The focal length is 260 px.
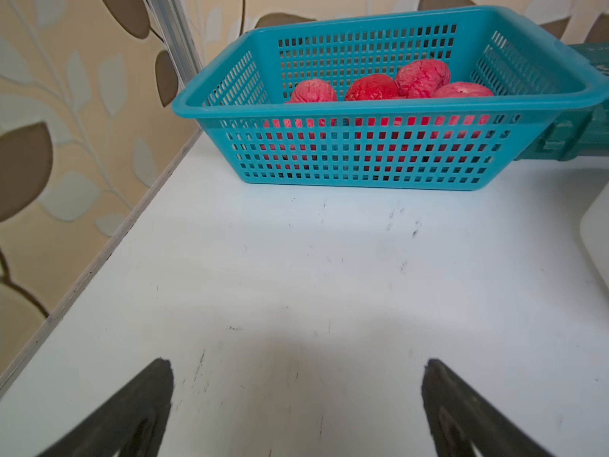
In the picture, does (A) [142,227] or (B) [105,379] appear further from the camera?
(A) [142,227]

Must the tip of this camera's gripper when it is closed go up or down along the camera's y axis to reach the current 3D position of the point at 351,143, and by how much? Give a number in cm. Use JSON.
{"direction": "up", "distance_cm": 12.5}

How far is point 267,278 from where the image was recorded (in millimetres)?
233

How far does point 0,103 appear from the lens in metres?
0.22

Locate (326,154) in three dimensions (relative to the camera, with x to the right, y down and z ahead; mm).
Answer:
(22, -71, 259)

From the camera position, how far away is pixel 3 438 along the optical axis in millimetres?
177

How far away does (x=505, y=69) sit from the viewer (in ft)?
0.94

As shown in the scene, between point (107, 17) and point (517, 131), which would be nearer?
point (517, 131)

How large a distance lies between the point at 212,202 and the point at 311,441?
245mm

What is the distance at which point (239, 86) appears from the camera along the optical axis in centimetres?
34.8

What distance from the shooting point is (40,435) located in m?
0.17

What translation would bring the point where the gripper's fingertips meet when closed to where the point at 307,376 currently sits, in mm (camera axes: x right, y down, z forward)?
(5, 48, 86)

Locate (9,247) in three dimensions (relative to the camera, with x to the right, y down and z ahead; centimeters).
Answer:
(-27.8, 1.6, 23.2)

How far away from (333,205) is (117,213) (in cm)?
29.1

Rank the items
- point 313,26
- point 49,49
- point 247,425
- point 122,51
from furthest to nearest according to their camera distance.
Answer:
point 313,26, point 122,51, point 49,49, point 247,425

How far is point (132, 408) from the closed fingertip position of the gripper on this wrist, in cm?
5.2

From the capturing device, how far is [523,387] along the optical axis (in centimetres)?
16.5

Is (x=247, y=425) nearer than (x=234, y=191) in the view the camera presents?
Yes

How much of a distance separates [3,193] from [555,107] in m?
0.45

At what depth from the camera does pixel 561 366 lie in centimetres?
17.0

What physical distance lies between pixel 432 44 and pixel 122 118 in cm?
43.8

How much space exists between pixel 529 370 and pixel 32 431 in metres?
0.34

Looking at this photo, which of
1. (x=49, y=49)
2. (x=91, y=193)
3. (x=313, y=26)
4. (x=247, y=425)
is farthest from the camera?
(x=313, y=26)

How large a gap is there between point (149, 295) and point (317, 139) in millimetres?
211

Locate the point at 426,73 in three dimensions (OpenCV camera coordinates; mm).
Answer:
(150, -179, 318)

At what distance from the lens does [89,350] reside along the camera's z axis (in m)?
0.21

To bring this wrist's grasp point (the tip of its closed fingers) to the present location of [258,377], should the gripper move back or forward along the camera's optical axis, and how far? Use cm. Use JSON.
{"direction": "forward", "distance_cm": 8.8}
